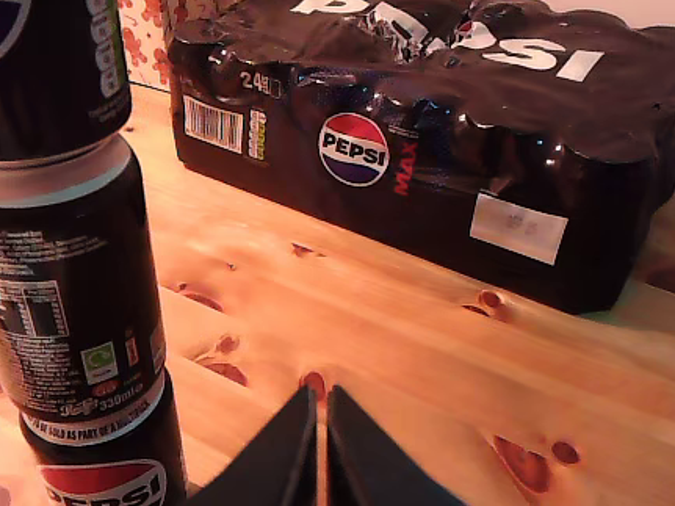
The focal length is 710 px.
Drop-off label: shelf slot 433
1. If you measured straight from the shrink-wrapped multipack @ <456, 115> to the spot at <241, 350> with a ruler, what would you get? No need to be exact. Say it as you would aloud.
twenty-one centimetres
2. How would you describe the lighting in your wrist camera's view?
The lighting is warm, giving the scene an orange-pink tint with some bright glints on shiny surfaces.
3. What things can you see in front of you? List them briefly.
Stacked cans, a Pepsi Max multipack, a wooden surface, dark gripper tips
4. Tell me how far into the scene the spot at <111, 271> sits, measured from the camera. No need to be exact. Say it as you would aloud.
twenty-four centimetres
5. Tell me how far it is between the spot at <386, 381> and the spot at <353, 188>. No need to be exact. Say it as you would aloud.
sixteen centimetres
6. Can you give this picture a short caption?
A stack of dark cola cans stands near a wrapped Pepsi Max multipack on a knotty wooden surface.
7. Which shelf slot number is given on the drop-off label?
Slot 433
